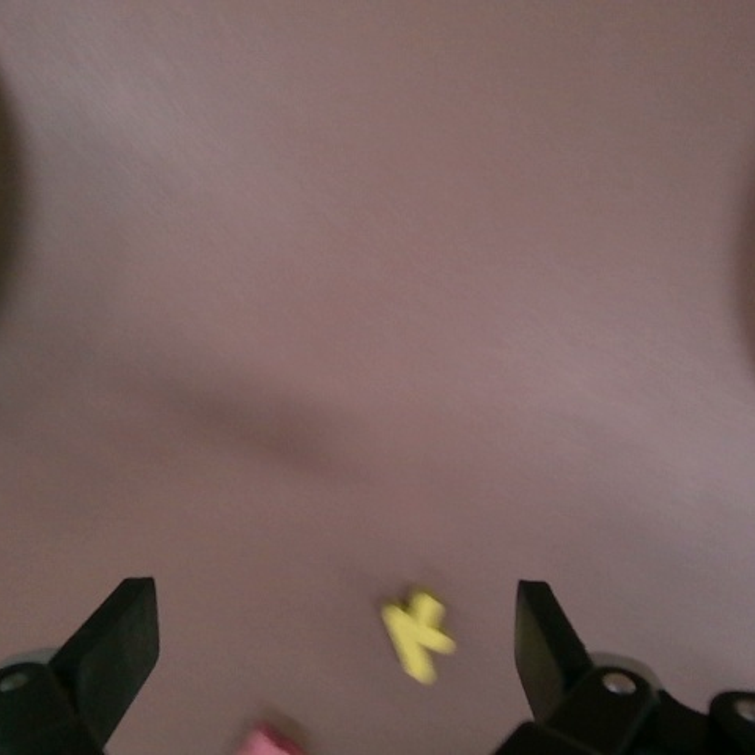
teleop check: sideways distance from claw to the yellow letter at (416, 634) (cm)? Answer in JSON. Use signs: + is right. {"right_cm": 2.7}
